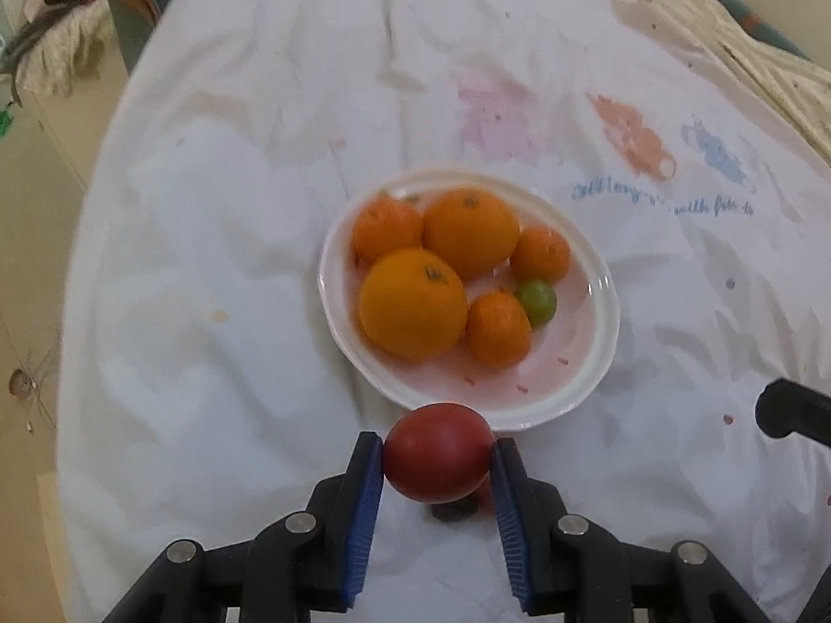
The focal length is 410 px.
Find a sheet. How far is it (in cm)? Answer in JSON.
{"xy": [299, 73], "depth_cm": 31.4}
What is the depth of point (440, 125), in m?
0.323
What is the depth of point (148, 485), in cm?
16.4
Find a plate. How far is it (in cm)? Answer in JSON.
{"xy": [572, 349], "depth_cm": 25.9}
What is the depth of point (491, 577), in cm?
19.2
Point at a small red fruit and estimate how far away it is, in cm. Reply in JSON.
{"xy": [438, 450], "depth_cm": 11.6}
